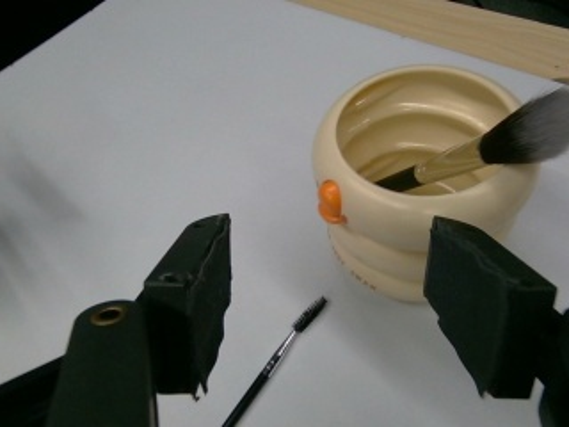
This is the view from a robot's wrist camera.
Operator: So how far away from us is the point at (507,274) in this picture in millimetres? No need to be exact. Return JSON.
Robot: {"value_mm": 70}
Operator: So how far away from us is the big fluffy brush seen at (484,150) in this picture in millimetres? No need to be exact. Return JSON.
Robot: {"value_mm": 155}
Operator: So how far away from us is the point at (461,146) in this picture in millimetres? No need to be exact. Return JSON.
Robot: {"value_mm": 171}
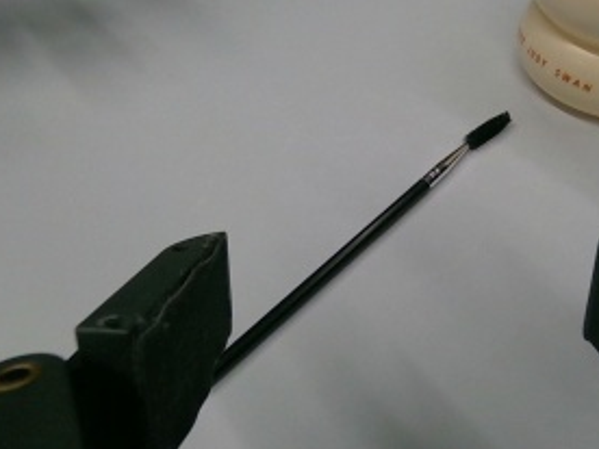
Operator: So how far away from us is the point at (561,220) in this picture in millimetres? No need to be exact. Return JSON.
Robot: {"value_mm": 167}
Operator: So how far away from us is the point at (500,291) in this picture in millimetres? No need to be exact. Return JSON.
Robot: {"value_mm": 155}
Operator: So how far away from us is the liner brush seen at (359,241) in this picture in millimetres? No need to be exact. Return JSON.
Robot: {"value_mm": 179}
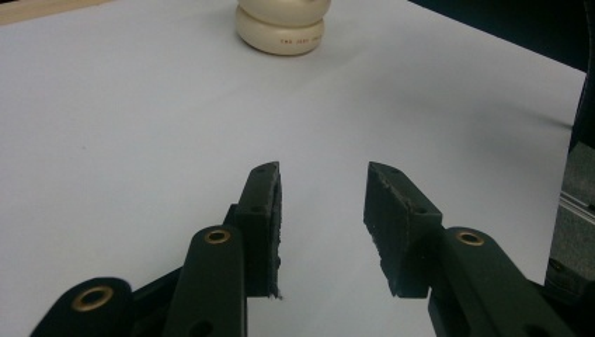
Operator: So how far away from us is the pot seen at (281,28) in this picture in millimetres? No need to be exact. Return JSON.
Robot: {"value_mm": 310}
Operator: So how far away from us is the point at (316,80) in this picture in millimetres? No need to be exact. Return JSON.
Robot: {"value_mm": 316}
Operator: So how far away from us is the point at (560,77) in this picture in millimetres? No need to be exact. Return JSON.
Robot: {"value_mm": 405}
